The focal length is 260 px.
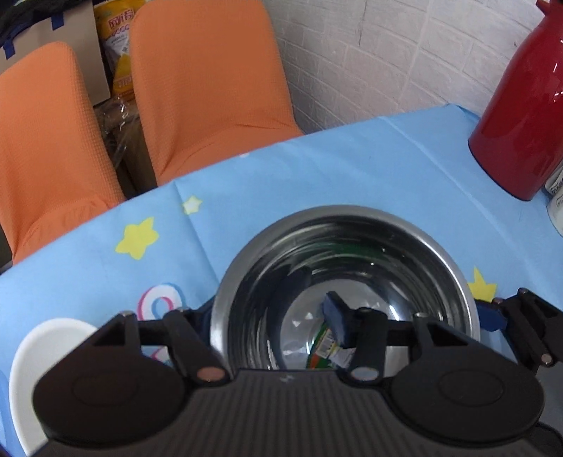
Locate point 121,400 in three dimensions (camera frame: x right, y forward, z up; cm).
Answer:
(-4.0, 4.3, -3.9)

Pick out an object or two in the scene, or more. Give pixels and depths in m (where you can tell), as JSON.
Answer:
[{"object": "white bowl", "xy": [39, 348]}, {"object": "white cup", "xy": [556, 200]}, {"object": "red thermos", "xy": [521, 116]}, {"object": "steel bowl", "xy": [405, 232], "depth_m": 0.137}]

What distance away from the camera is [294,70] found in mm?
743

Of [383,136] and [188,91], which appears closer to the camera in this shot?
[383,136]

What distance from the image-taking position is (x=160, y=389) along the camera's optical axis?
50 millimetres

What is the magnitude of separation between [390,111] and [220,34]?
0.43 metres

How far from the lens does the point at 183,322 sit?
87mm

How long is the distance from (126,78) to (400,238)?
35.83 inches

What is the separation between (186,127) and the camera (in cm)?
54.1

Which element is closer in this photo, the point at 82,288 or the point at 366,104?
the point at 82,288

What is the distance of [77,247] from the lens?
16.5cm

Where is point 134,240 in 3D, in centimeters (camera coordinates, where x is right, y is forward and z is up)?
(-11.8, 17.5, -0.5)

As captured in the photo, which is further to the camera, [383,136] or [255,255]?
[383,136]

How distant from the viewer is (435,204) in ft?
0.73

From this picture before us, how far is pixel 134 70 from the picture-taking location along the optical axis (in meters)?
0.41

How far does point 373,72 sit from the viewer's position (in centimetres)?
50.1

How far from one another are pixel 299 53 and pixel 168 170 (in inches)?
21.16

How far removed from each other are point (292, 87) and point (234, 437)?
3.057 feet
